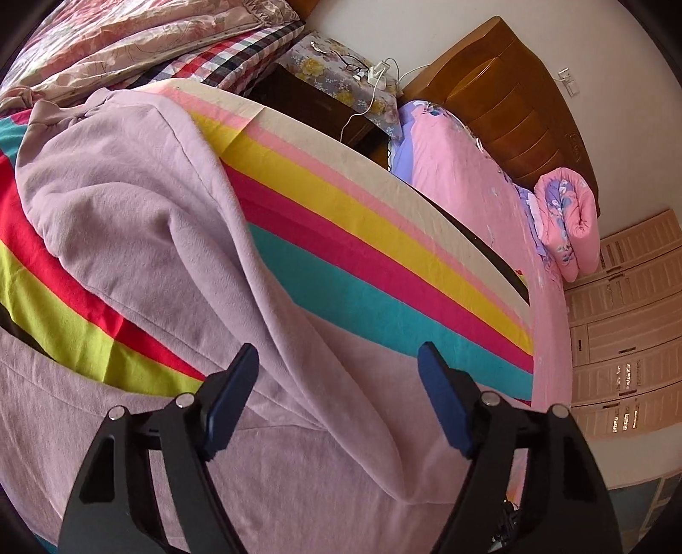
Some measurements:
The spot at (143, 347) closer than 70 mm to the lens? No.
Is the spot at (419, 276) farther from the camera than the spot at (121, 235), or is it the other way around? The spot at (419, 276).
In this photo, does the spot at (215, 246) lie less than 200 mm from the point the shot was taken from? Yes.
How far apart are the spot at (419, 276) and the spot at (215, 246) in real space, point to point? Roughly 219 mm.
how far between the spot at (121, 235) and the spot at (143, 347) Roughly 80 mm.
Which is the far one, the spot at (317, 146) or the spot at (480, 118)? The spot at (480, 118).
